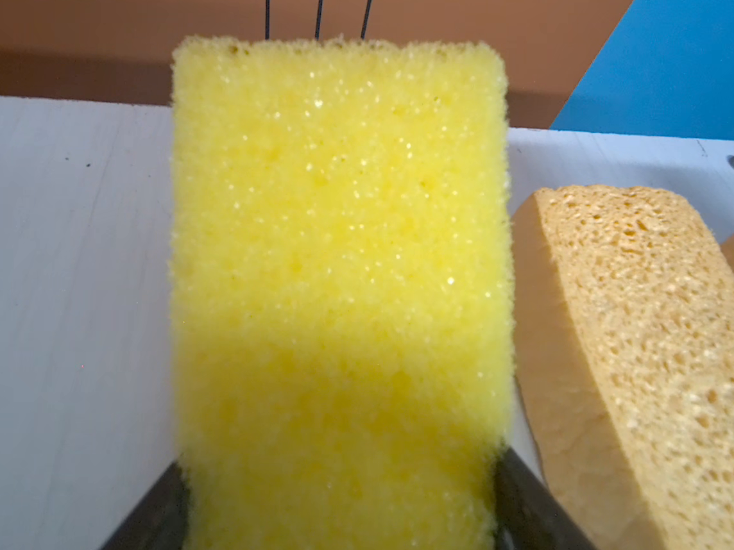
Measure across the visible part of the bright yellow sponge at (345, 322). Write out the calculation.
Actual span ≈ 5.9 cm
Opposite edges: (171, 322), (510, 323)
Span in pixels = √((510 − 171)² + (323 − 322)²) = 339 px
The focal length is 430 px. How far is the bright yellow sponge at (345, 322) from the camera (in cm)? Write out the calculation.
Distance from the camera = focal length × actual span / span in pixels = 430 × 5.9 / 339 = 7.5 cm
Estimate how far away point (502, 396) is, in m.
0.08
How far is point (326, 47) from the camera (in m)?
0.08
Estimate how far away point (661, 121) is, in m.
0.44
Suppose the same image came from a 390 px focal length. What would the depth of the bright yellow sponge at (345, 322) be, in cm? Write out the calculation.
Distance from the camera = focal length × actual span / span in pixels = 390 × 5.9 / 339 = 6.8 cm
